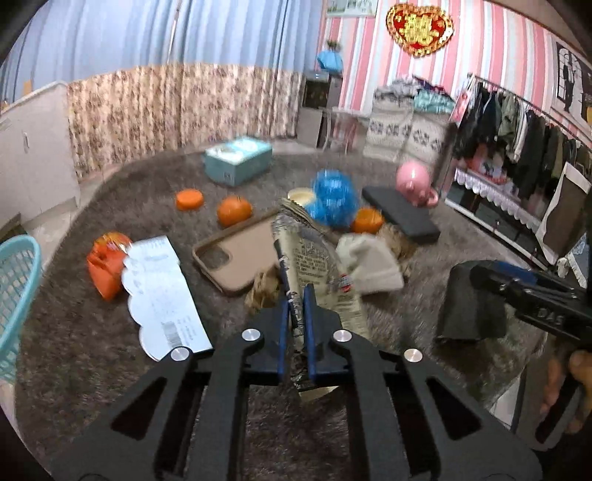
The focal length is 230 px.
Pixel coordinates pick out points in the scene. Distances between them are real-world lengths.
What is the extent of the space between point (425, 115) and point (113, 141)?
2.862 metres

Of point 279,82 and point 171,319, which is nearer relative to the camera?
point 171,319

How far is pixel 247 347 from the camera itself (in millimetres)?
70

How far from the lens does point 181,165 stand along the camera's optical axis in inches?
15.45

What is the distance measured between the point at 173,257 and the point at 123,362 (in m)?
0.107

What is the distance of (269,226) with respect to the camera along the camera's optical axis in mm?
286

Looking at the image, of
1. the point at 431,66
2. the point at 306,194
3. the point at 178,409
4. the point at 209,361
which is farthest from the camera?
the point at 431,66

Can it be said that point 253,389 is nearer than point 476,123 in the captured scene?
Yes

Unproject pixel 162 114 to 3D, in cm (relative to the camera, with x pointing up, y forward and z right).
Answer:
(117.4, 171.9, -128.2)

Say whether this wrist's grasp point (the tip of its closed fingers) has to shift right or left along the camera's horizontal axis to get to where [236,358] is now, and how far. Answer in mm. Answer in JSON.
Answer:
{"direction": "left", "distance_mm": 18}

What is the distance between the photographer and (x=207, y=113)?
6.844ft

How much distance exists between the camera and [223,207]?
0.880ft

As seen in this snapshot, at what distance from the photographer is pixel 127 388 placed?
102 mm

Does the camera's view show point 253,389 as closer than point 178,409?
No

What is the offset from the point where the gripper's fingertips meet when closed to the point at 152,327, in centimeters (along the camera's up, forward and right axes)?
(-3.4, 0.7, -10.7)

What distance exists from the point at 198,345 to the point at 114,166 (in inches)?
92.69

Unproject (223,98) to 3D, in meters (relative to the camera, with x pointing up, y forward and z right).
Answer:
(1.517, 2.105, -0.786)

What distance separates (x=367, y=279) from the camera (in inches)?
7.99

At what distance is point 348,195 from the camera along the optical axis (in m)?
0.274

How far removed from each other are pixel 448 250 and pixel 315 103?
2.852 meters

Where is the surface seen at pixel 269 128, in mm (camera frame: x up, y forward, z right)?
(1401, 2745, -333)

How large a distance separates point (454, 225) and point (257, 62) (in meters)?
2.712

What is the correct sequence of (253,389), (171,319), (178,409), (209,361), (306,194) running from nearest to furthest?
(178,409), (209,361), (253,389), (171,319), (306,194)

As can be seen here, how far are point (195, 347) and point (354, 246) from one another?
165 millimetres

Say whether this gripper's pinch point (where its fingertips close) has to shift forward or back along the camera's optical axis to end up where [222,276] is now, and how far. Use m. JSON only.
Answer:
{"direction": "forward", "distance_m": 0.078}

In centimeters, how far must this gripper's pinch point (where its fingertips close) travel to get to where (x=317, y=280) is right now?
1.6

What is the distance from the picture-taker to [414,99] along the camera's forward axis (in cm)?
160.4
